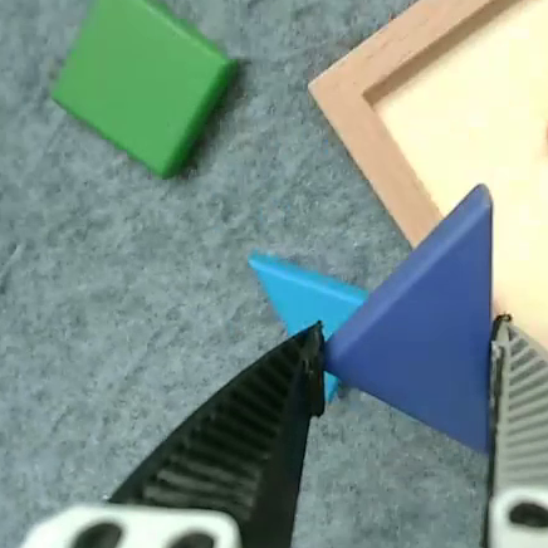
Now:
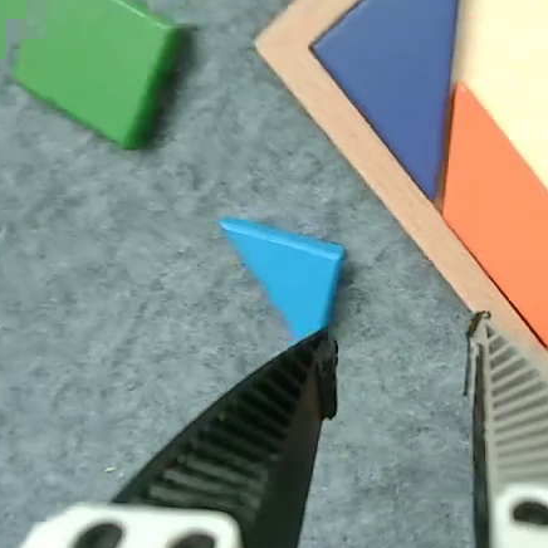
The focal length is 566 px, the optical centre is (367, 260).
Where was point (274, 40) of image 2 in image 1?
[328, 84]
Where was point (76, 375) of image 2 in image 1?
[80, 400]
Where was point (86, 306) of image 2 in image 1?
[97, 330]
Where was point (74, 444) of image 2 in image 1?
[71, 469]
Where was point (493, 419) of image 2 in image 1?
on the gripper
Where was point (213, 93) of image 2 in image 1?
[256, 128]
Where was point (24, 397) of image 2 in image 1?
[24, 420]
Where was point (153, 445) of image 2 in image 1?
hidden
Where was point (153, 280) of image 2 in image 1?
[170, 310]
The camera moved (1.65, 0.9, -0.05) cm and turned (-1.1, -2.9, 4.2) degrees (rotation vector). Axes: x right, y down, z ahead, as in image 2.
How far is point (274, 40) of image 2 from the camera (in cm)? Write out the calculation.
In image 1: (328, 84)
Lens distortion: small
With the camera's turn undone = (328, 84) rotated by (1.1, 2.9, -4.2) degrees = (343, 75)
Disparity in x = 343 - 274 = 69 px
Pixels from centre = 343 - 367 = -24 px
Depth = (focal length · move right - pixels from centre · move ahead) / disparity = (566 · 1.65 - (-24) · (-0.05)) / 69 = (933.9 - 1.2) / 69 = 932.7 / 69 = 13.5 cm
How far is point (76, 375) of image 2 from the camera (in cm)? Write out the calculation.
In image 1: (80, 400)
Lens distortion: small
With the camera's turn undone = (80, 400) rotated by (1.1, 2.9, -4.2) degrees = (127, 404)
Disparity in x = 127 - 76 = 51 px
Pixels from centre = 127 - 367 = -240 px
Depth = (focal length · move right - pixels from centre · move ahead) / disparity = (566 · 1.65 - (-240) · (-0.05)) / 51 = (933.9 - 12) / 51 = 921.9 / 51 = 18.1 cm
